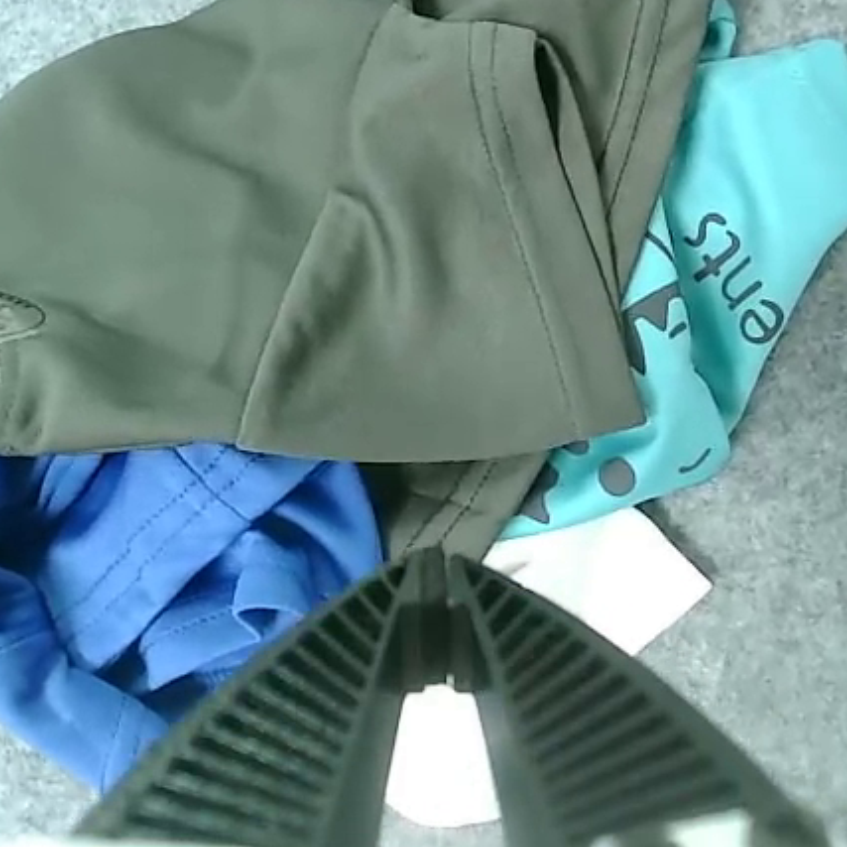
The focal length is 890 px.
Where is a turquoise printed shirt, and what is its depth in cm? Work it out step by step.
Position in the image: (760, 205)
Edges: (630, 507), (815, 42)
Span in pixels = sqrt((815 - 630)**2 + (507 - 42)**2) = 500 px
Real span ~ 14.3 cm
Depth = focal length * real span / span in pixels = 890 * 14.3 / 500 = 25.5 cm
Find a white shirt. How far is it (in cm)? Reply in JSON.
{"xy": [602, 580], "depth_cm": 25.9}
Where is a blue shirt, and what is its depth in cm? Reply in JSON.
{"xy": [108, 580], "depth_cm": 22.8}
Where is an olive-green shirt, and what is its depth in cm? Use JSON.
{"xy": [266, 242], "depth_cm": 24.4}
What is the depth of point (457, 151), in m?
0.24
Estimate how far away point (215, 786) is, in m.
0.08
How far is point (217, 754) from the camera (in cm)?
8.8
